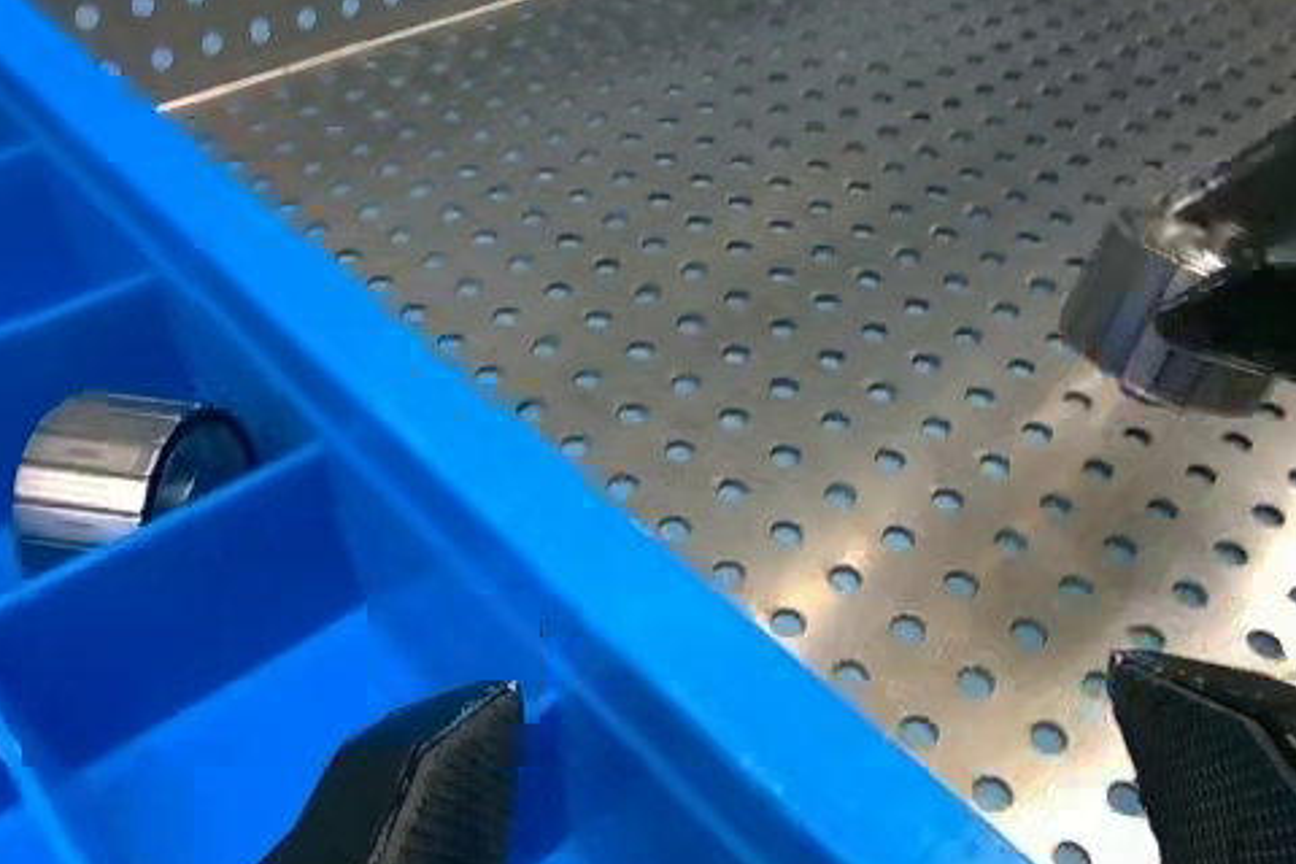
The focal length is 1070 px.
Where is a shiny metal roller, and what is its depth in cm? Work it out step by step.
Pixel: (109, 463)
Opposite edges: (15, 508), (215, 408)
Apparent size = sqrt((215 - 15)^2 + (508 - 408)^2) = 224 px
Real size: about 3.1 cm
Distance = focal length * real size / apparent size = 1070 * 3.1 / 224 = 14.8 cm
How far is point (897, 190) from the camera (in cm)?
29.6
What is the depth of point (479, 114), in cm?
31.6
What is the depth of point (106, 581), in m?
0.140
